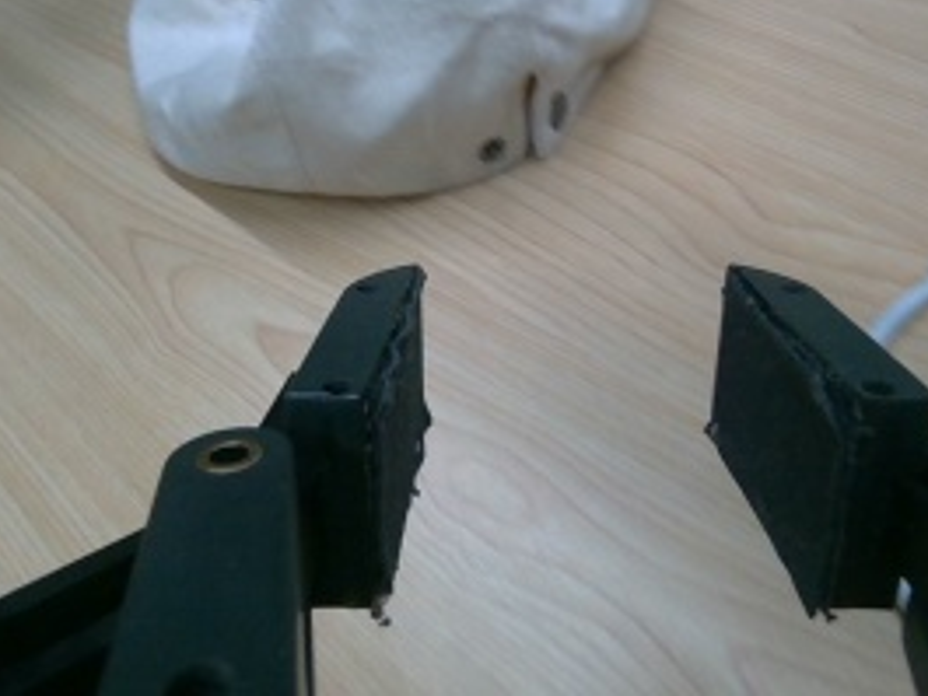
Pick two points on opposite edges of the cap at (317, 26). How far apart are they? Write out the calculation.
Physical size ~ 19.8 cm
Endpoints: (131, 26), (642, 26)
Apparent size = 642 - 131 = 511 px
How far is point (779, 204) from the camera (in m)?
0.24
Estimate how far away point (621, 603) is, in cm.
16.8
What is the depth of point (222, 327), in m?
0.23
